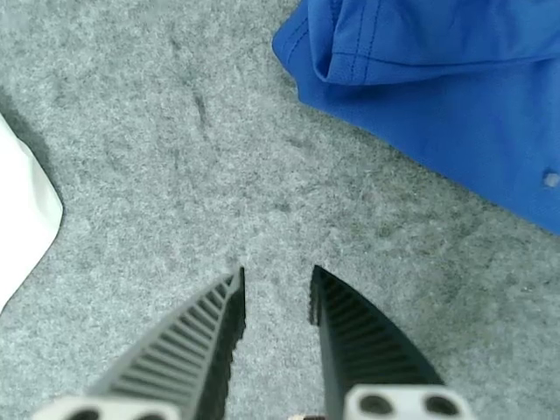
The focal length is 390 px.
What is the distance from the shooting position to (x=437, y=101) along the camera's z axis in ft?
0.682

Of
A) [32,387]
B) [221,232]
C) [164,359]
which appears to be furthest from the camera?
[32,387]

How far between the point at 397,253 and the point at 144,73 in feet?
0.578

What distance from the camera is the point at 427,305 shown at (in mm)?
245

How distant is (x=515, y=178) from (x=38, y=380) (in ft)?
1.051

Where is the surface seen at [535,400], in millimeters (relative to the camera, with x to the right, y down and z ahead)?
(170, 125, 259)

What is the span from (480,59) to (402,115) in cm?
4.6

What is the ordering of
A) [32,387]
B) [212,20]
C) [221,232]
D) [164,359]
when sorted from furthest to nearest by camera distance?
[32,387]
[221,232]
[212,20]
[164,359]

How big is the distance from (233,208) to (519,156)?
6.31 inches

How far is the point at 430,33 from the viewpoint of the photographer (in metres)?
0.191

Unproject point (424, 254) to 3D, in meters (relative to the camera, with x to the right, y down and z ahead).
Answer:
(0.087, 0.026, 0.236)

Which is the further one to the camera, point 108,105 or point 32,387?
point 32,387

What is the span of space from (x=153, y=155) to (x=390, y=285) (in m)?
0.160

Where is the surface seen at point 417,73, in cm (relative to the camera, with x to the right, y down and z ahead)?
(6.8, -6.8, 19.5)

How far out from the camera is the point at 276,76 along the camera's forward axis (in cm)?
21.3

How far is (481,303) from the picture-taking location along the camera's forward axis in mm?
244

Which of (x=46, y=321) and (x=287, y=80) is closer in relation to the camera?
(x=287, y=80)

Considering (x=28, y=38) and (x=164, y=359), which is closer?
(x=164, y=359)

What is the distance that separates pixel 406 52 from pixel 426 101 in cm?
3.0

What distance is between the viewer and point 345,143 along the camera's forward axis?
0.222 meters

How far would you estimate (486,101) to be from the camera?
0.209 metres

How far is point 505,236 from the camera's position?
233mm

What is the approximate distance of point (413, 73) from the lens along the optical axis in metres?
0.194
